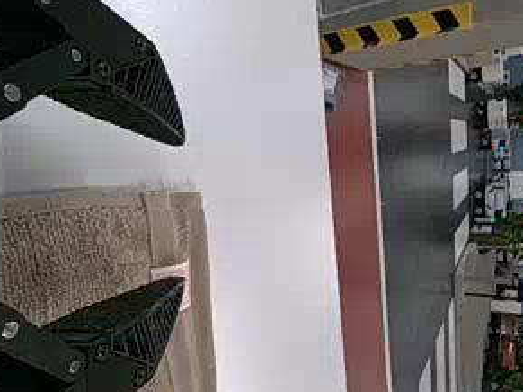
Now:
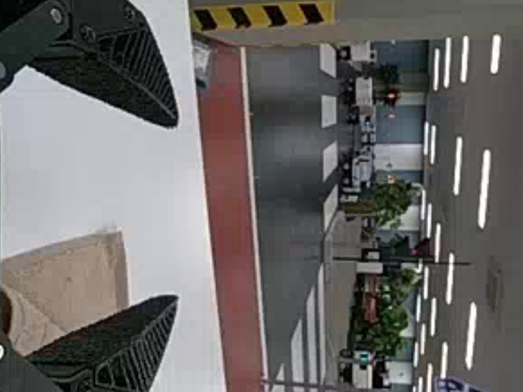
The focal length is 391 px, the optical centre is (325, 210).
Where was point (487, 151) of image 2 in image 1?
out of view
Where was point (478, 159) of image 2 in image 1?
out of view
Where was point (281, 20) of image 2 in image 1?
[411, 32]
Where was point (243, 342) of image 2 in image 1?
[368, 379]
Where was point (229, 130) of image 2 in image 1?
[356, 155]
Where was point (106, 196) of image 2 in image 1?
[192, 169]
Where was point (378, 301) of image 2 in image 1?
[517, 346]
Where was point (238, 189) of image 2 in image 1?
[364, 216]
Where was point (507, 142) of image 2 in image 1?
out of view
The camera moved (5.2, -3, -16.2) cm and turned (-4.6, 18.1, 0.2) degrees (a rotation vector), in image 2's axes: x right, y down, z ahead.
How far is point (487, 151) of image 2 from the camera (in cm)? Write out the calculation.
Same point in image 1: out of view, so can't triangulate
Depth by eye ~ 619.4 cm
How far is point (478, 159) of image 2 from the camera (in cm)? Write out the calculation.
Same point in image 1: out of view, so can't triangulate
Depth by eye ~ 677.6 cm
